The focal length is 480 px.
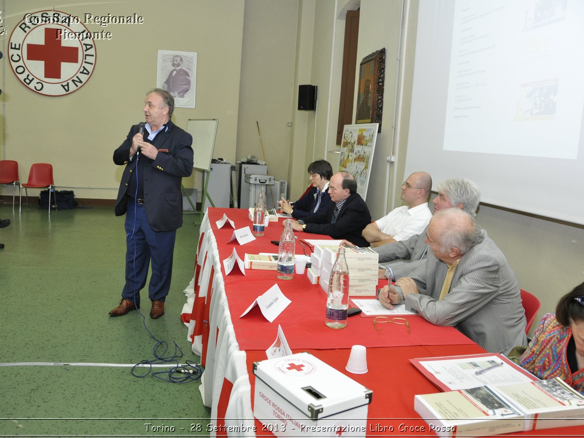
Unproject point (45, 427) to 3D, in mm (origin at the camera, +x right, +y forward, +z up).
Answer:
(-1077, 2133, -912)

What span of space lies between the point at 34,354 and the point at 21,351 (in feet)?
0.34

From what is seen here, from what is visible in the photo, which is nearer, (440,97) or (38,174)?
(440,97)

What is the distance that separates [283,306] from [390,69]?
3727mm

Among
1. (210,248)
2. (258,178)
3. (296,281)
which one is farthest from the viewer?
(258,178)

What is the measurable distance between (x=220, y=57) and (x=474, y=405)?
8202 millimetres

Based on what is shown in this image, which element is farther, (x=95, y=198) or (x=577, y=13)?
(x=95, y=198)

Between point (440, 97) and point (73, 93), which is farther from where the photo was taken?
point (73, 93)

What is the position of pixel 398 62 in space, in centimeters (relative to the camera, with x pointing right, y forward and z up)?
(104, 468, 152)

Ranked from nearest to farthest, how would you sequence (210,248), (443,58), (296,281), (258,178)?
(296,281) → (210,248) → (443,58) → (258,178)

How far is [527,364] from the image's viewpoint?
1.57m

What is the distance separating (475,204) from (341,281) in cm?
131

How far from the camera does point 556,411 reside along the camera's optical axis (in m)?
1.13

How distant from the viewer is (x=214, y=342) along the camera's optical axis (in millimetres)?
2001

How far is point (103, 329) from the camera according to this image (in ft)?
10.7

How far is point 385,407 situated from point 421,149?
10.4 feet

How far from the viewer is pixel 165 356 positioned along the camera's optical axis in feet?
9.58

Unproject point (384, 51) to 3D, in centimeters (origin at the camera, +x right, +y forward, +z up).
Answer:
(97, 507, 177)

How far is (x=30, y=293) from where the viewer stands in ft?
12.8

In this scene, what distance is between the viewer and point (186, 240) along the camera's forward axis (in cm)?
624

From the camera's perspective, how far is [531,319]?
2072 mm

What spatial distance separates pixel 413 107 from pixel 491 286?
2765 millimetres

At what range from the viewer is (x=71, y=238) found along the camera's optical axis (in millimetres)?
5998
